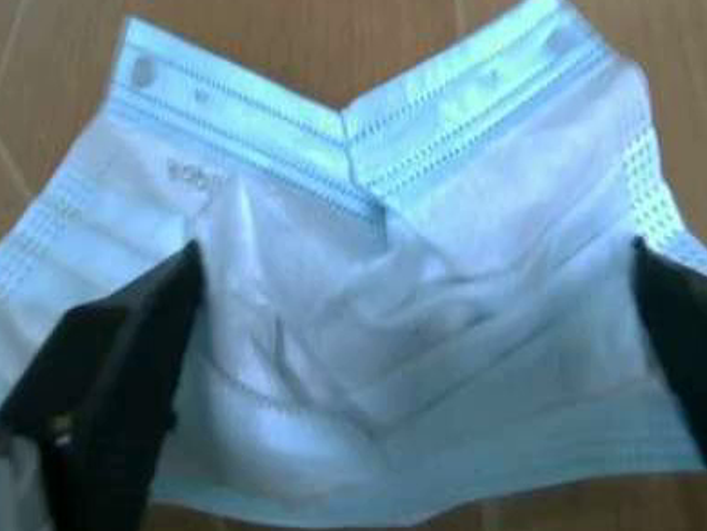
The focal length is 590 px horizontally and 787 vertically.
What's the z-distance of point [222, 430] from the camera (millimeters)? 126 millimetres.
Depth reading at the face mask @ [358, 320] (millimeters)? 127 millimetres.
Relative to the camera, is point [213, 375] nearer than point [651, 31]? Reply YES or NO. YES.
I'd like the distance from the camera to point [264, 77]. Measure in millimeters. 167 millimetres.
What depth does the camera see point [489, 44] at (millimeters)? 144 millimetres.
